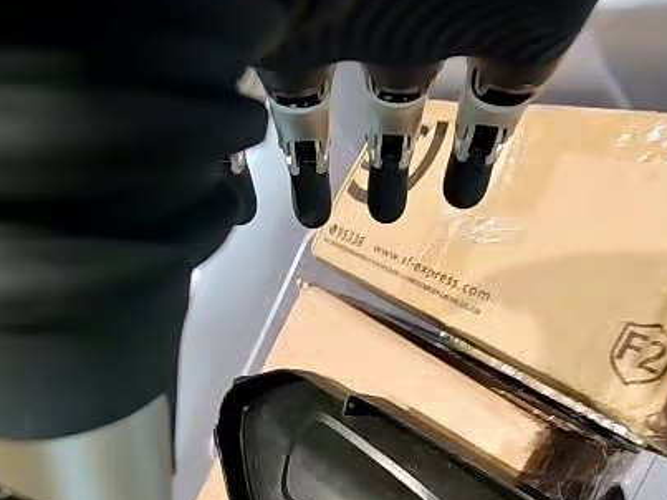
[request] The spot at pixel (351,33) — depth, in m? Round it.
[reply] 0.08m.
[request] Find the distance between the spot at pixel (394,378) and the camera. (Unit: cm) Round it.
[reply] 32cm.
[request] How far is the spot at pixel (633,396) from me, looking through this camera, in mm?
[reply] 216mm.
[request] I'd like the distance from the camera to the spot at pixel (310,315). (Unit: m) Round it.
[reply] 0.37m.
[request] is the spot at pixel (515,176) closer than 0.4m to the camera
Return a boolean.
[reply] True
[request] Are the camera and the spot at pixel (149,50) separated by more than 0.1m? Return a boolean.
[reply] False
